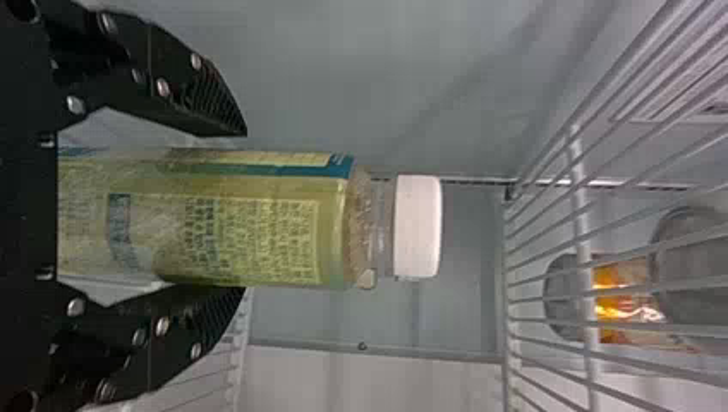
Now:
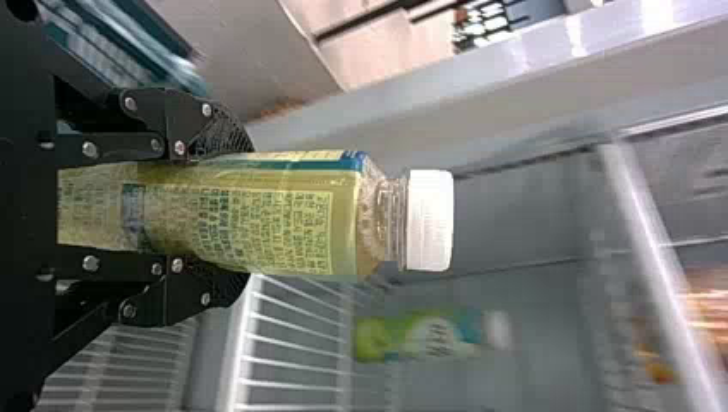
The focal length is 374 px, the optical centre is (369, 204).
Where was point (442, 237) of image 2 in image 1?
moved
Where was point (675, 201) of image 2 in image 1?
[647, 117]
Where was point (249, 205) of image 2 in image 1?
moved
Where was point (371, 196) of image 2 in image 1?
moved
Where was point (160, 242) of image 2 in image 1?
moved
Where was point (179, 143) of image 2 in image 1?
moved
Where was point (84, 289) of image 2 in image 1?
on the gripper
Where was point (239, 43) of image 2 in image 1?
out of view
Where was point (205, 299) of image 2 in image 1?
on the gripper
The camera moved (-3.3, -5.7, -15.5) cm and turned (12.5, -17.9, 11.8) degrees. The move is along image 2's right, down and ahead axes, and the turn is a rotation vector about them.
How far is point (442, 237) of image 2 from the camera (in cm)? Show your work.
Same point in image 1: it moved, so can't triangulate
Depth by eye ~ 13.6 cm
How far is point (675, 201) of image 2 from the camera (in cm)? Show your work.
Same point in image 1: (647, 117)
Lens distortion: small
Without the rotation = (647, 117) rotated by (-12.5, 17.9, -11.8) degrees = (840, 100)
Shift in x = 840 - 675 = 165 px
Pixels from centre = 840 - 369 = 471 px
Depth = (focal length * move right - pixels from centre * move ahead) / shift = (374 * (-3.3) - 471 * (-15.5)) / 165 = (-1234.2 - (-7300.5)) / 165 = 6066.3 / 165 = 36.8 cm
